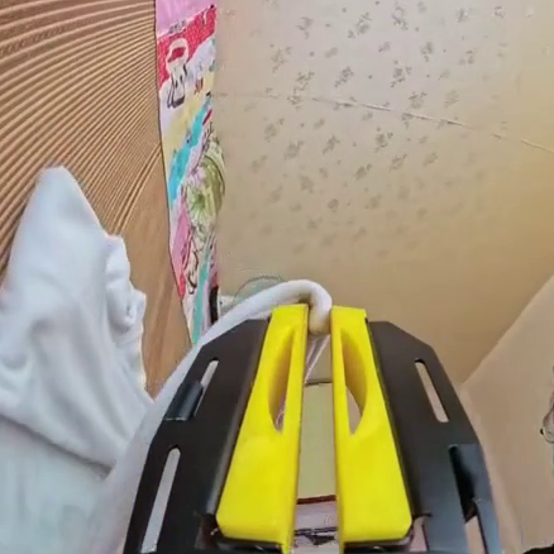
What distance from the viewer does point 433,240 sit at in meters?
2.015

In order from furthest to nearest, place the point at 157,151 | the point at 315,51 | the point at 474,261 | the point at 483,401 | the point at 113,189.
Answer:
the point at 483,401 → the point at 474,261 → the point at 315,51 → the point at 157,151 → the point at 113,189

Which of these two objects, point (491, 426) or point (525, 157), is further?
point (491, 426)

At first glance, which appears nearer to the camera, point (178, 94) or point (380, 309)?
point (178, 94)

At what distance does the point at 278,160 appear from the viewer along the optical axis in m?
1.630

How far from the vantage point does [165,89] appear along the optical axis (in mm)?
736

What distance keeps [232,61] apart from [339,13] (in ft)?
1.510

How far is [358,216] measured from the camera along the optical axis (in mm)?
1877

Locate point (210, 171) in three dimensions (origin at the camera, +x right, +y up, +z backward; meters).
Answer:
(-0.264, 0.414, -1.371)

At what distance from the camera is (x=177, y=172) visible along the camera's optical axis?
98.5cm

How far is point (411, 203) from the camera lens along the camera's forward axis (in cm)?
182.1

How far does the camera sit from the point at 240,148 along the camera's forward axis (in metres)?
1.574

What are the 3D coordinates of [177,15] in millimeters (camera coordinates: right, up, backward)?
(-254, 628, -724)

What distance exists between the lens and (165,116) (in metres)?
0.778

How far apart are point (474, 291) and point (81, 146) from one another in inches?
102.63

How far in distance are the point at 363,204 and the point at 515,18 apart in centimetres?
119.1

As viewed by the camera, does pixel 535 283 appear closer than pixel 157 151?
No

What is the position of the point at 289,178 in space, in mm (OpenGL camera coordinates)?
(52, 477, -1706)

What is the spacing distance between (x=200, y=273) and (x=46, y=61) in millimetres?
1242

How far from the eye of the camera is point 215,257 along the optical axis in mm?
2000

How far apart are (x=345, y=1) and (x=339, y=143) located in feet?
2.071

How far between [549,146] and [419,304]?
1.379 meters

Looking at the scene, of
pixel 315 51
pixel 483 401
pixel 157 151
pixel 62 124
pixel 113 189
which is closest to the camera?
pixel 62 124
